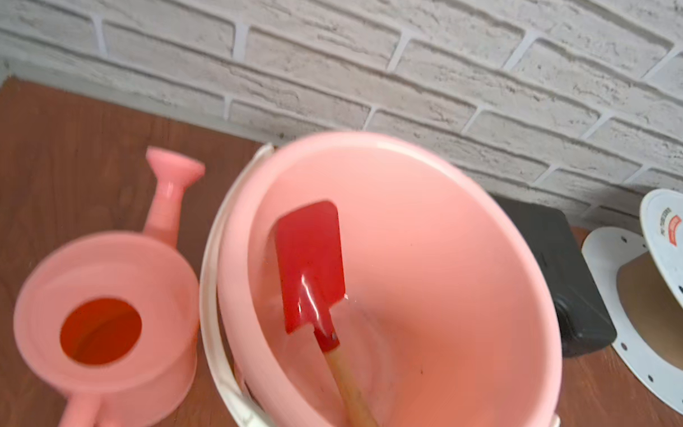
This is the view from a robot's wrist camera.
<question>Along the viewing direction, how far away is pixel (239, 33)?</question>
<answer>Roughly 0.439 meters.</answer>
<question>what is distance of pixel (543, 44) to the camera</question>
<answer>Maybe 0.448 meters.</answer>
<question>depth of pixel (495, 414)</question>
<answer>Maybe 0.225 meters.</answer>
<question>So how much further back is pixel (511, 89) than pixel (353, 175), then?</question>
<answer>Pixel (511, 89) sits 0.195 meters further back.</answer>
